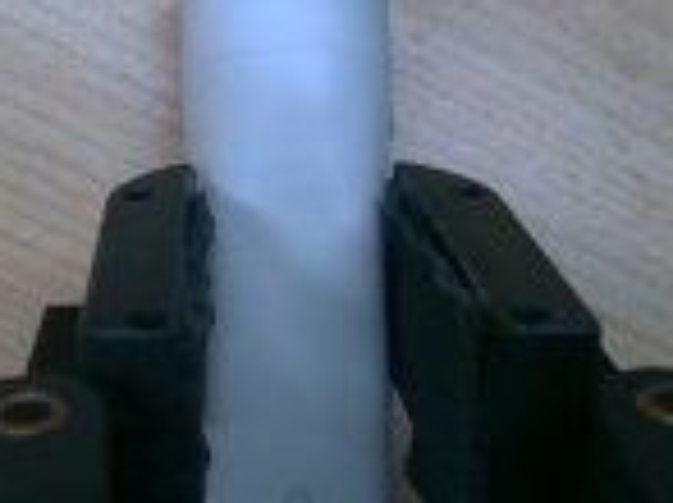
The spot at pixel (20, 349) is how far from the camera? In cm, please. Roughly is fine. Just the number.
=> 12
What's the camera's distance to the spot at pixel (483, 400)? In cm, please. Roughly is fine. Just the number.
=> 7
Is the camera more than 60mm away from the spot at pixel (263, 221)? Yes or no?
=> Yes
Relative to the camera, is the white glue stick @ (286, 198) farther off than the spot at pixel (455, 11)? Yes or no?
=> No
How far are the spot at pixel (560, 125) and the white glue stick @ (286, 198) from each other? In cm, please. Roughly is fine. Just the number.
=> 6
